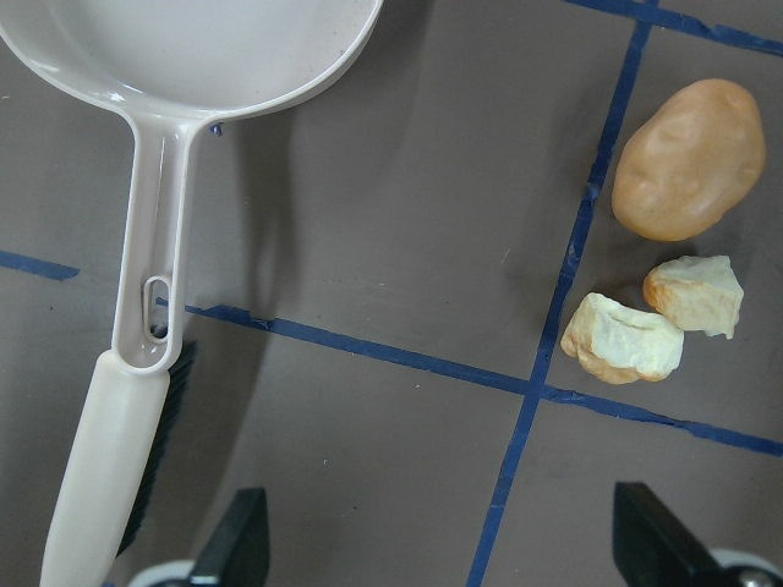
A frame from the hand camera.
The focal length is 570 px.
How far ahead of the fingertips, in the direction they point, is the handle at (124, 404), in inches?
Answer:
About 6 inches.
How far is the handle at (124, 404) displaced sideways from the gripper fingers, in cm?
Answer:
16 centimeters left.
